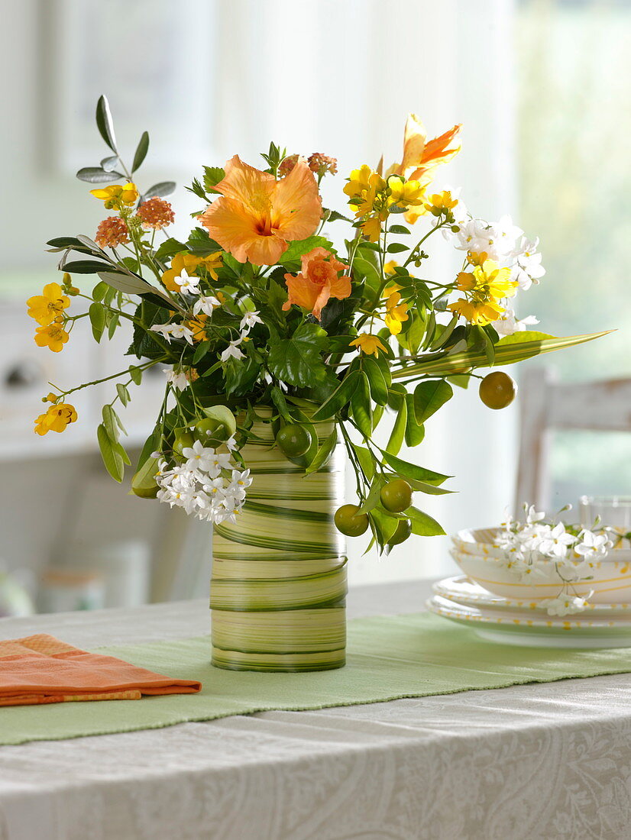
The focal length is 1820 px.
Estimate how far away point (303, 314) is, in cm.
152.3
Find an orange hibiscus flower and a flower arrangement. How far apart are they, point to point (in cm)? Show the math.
Orange hibiscus flower: at (262, 211), depth ≈ 149.0 cm
Flower arrangement: at (292, 324), depth ≈ 153.0 cm
Difference across the image ≈ 9.3 cm
Depth difference = 153.0 − 149.0 = 4.0 cm
Straight-line distance = √(difference across the image² + depth difference²) = √(9.3² + 4.0²) = 10.1 cm
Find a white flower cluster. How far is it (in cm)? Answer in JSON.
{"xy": [503, 253], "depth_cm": 154.6}
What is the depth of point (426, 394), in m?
1.609
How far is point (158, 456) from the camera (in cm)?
153.1
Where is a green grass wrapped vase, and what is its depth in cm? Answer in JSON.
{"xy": [280, 565], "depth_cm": 156.3}
